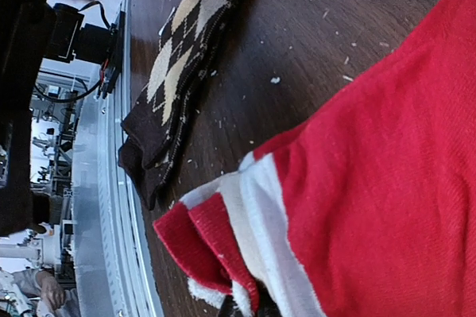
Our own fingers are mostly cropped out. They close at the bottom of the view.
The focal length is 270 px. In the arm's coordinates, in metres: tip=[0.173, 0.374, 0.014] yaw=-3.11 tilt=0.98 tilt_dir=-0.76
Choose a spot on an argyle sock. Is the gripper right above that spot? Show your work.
Argyle sock: pixel (179, 59)
Spot straight below the gripper: (264, 301)
Error right in the image ≈ -0.056 m
Error up in the image ≈ 0.131 m
Image right, in the arm's axes = (cos(yaw), sin(yaw)) = (cos(-3.11), sin(-3.11)) = (-1.000, -0.032)
Image up, in the arm's axes = (-sin(yaw), cos(yaw)) = (0.032, -1.000)
Move = error right · image right + error up · image up = -0.056 · (-1.000, -0.032) + 0.131 · (0.032, -1.000) = (0.060, -0.129) m
New position = tip + move = (0.173, 0.374) + (0.060, -0.129) = (0.233, 0.245) m
Length of the move = √(0.060² + (-0.129)²) = 0.142 m
Lined up (within 0.02 m)? 0.142 ≥ 0.02, so no
